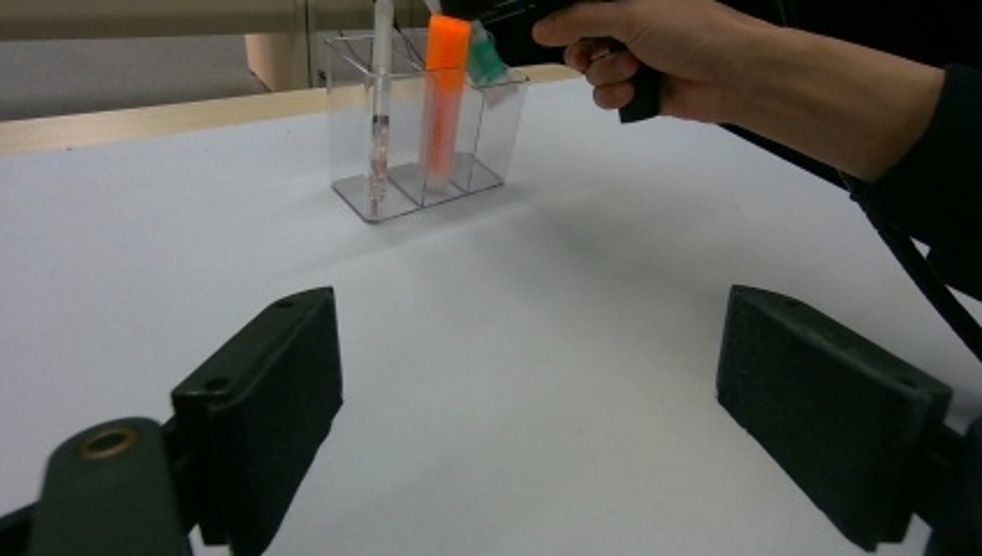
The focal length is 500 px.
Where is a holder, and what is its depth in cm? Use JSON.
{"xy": [424, 161], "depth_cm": 33.2}
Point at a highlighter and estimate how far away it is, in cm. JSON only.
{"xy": [448, 42], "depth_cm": 29.8}
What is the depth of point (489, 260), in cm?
33.2
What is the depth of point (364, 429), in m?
0.226
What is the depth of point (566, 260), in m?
0.347
